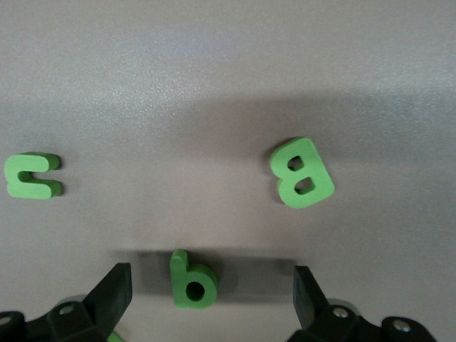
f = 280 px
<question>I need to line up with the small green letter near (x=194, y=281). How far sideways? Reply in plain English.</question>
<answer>The arm's lateral step to align the jaws with the small green letter near (x=194, y=281) is 0.010 m left.</answer>
